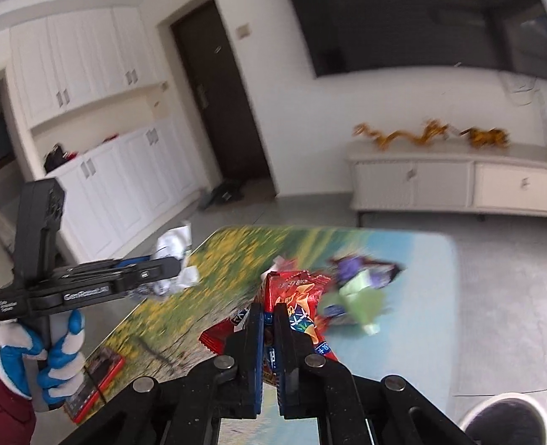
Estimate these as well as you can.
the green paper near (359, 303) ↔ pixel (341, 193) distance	1.40m
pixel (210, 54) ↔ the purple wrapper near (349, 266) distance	2.52m
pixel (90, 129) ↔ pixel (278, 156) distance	1.69m
